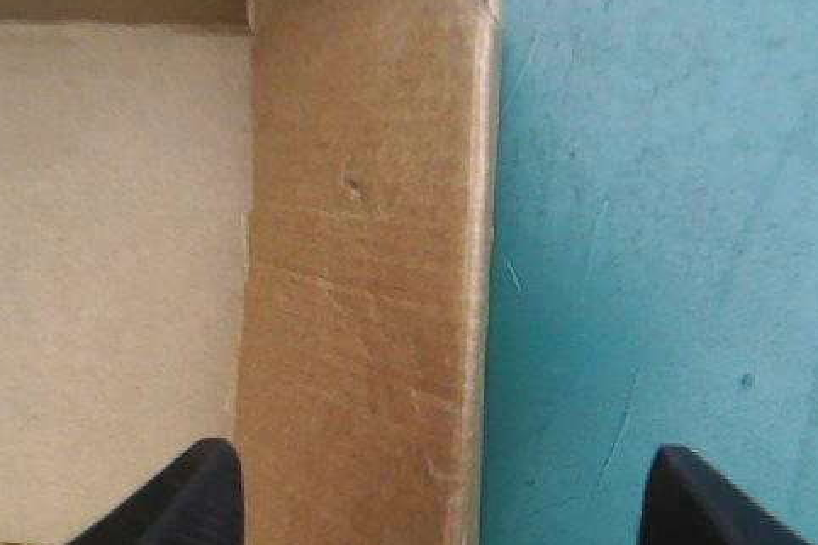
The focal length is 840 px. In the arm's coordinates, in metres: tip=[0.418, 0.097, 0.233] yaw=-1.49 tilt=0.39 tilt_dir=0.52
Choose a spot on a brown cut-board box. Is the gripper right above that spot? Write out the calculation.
Brown cut-board box: at (107, 303)
Where the gripper would land: (470, 451)
Gap right in the image ~ -0.135 m
Gap up in the image ~ 0.020 m
Image right, in the arm's axes = (cos(yaw), sin(yaw)) = (cos(-1.49), sin(-1.49)) = (0.081, -0.997)
Image up, in the arm's axes = (-sin(yaw), cos(yaw)) = (0.997, 0.081)
Move = gap right * image right + gap up * image up = -0.135 * (0.081, -0.997) + 0.020 * (0.997, 0.081) = (0.009, 0.136) m
New position = tip + move = (0.418, 0.097) + (0.009, 0.136) = (0.427, 0.233) m
Length of the move = sqrt(0.009**2 + 0.136**2) = 0.136 m
Lined up (within 0.02 m)? 0.136 >= 0.02, so no
